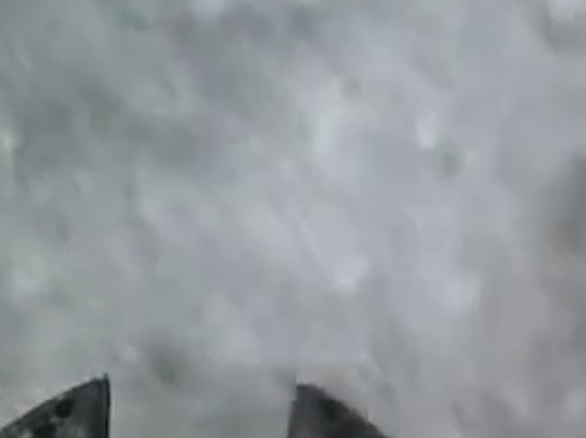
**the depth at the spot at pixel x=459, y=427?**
14.2 cm or so.

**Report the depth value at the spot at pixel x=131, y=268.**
The spot at pixel x=131, y=268 sits about 13.2 cm away.

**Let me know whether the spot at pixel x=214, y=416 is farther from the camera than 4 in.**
Yes

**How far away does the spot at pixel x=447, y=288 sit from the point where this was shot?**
Around 13.6 cm.

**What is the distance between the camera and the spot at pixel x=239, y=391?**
Around 13.7 cm.

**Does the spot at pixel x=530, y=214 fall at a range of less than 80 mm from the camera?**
No

